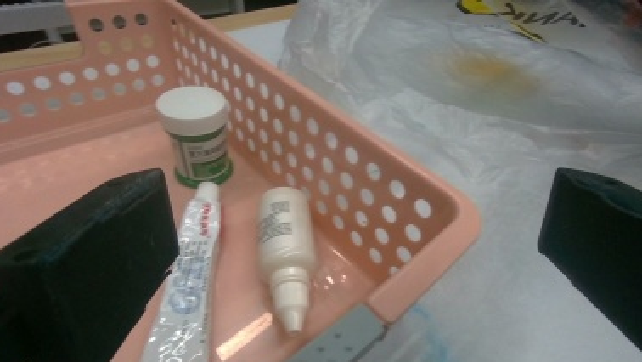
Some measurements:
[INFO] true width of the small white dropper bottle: 1 in
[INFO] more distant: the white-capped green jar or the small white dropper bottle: the white-capped green jar
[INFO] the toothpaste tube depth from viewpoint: 7 in
